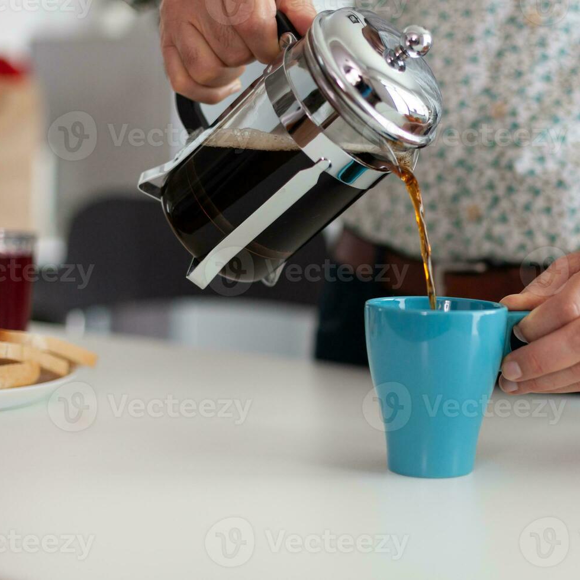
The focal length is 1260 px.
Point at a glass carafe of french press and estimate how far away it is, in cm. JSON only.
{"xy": [297, 144], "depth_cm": 76.8}
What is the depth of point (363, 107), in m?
0.730
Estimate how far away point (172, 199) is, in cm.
83.5
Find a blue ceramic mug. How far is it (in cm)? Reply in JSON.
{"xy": [434, 377], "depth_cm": 75.7}
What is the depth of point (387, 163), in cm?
77.0
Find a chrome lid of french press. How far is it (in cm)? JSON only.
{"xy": [377, 75], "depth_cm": 73.5}
